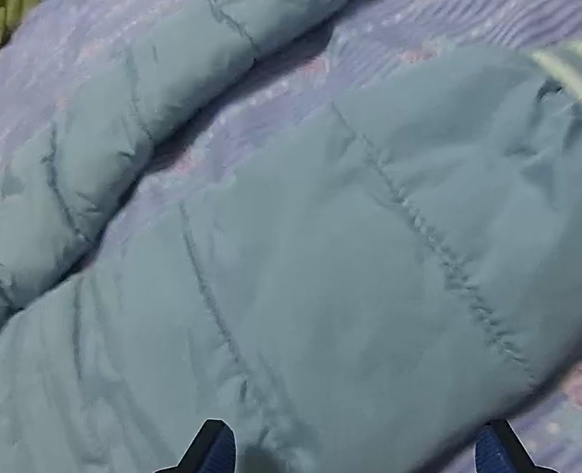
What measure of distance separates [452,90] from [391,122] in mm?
22

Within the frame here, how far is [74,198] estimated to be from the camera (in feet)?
0.76

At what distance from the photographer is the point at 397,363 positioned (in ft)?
0.36

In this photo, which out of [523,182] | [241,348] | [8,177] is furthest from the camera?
[8,177]

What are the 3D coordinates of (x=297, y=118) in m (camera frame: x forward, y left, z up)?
(0.210, -0.002, 0.057)

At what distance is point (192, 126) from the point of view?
245mm

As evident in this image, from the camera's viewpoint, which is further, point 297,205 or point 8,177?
point 8,177

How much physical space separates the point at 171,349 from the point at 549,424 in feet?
0.40

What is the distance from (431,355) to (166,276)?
94mm

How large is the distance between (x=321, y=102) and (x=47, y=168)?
17.4 centimetres

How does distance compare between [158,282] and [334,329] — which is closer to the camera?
[334,329]

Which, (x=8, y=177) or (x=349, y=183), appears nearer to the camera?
(x=349, y=183)

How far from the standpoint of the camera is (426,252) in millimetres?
113

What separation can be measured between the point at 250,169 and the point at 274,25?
0.368 ft

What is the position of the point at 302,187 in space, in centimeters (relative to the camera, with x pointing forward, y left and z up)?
(13.9, -0.3, 1.5)

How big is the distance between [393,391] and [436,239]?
4.2 cm

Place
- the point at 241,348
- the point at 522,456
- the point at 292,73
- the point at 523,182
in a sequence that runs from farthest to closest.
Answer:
the point at 292,73
the point at 241,348
the point at 523,182
the point at 522,456

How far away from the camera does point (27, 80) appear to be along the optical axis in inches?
19.02

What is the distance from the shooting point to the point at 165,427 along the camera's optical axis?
0.432ft

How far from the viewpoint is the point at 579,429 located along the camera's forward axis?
3.96 inches

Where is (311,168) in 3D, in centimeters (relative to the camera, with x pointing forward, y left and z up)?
(14.1, -0.6, 2.2)

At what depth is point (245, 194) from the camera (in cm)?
15.2

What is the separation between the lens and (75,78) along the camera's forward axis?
38.0cm
